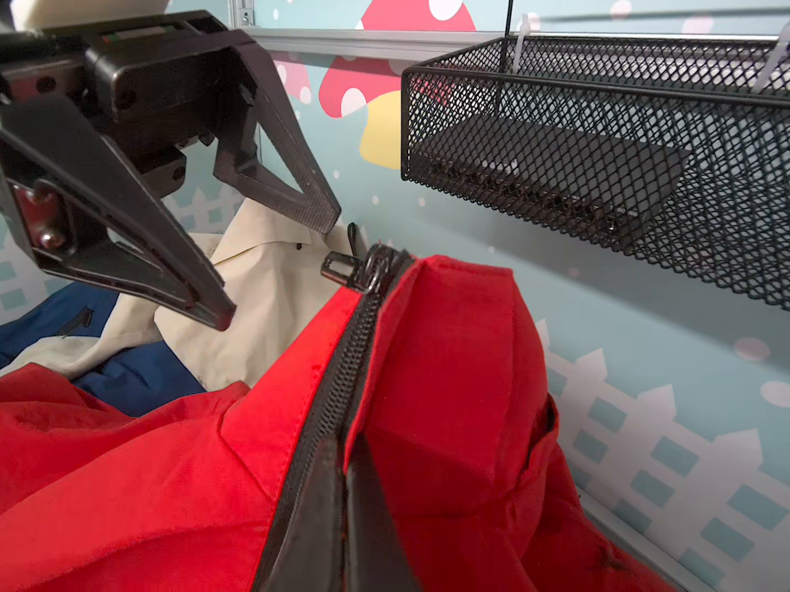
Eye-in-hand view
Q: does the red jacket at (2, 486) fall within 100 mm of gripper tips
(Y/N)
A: N
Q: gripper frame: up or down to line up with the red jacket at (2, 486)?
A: down
